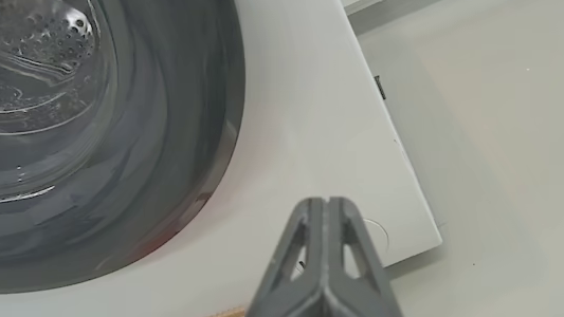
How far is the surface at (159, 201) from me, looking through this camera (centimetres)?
47.9 centimetres
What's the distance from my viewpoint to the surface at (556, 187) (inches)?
24.3 inches
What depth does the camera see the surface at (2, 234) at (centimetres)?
50.8 centimetres
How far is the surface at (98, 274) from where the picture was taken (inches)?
20.4 inches
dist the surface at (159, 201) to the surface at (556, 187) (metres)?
0.471 metres
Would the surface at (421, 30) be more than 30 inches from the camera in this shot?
yes
